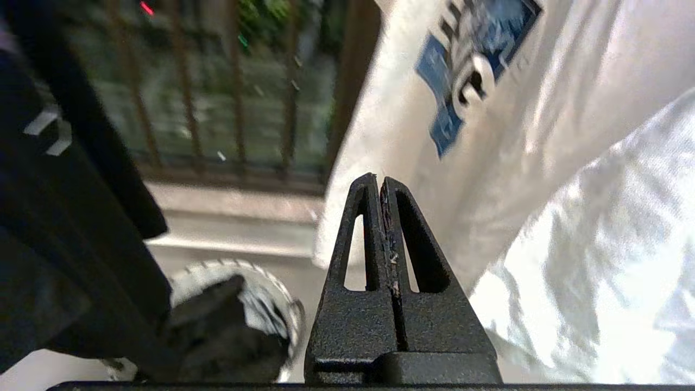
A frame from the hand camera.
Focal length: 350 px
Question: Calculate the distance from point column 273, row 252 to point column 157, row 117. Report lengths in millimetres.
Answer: 549 millimetres

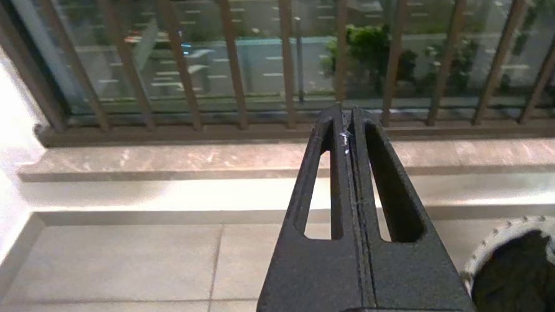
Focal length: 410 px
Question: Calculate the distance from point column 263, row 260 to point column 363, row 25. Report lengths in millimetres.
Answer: 723 millimetres

